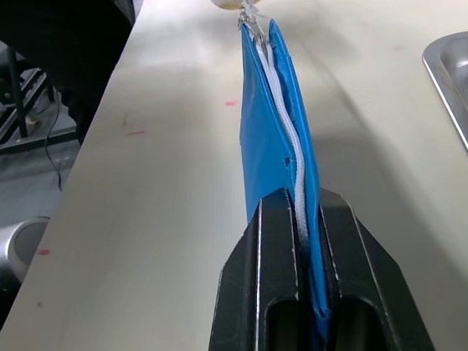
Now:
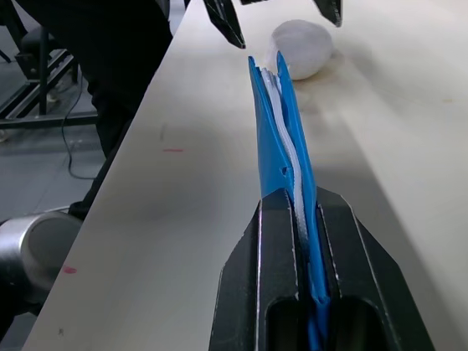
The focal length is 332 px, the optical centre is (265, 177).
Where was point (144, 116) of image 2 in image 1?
[107, 108]
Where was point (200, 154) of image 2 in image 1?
[162, 132]
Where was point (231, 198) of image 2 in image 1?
[192, 166]
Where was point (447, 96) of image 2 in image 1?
[396, 44]
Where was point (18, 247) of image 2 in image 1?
[4, 254]
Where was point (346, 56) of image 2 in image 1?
[299, 23]
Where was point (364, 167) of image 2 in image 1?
[317, 118]
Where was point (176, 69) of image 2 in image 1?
[135, 61]
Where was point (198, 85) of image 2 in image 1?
[158, 71]
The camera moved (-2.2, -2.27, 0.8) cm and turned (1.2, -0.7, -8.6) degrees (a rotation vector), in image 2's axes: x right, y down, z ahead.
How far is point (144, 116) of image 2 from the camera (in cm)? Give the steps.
Same point in image 1: (107, 108)
Lens distortion: small
Without the rotation = (107, 108) rotated by (-1.2, 0.7, 8.6) degrees = (124, 93)
Parallax in y = 93 - 116 = -23 px
Pixels from centre = 93 - 177 = -84 px
Depth = (focal length × move down - pixels from centre × move ahead) / parallax = (332 × (-2.27) - (-84) × 0.8) / (-23) = (-753.64 - (-67.2)) / (-23) = -686.44 / (-23) = 29.8 cm
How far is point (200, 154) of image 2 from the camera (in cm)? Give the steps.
Same point in image 1: (162, 132)
Lens distortion: small
Without the rotation = (162, 132) rotated by (-1.2, 0.7, 8.6) degrees = (174, 125)
Parallax in y = 125 - 154 = -29 px
Pixels from centre = 125 - 177 = -52 px
Depth = (focal length × move down - pixels from centre × move ahead) / parallax = (332 × (-2.27) - (-52) × 0.8) / (-29) = (-753.64 - (-41.6)) / (-29) = -712.04 / (-29) = 24.6 cm
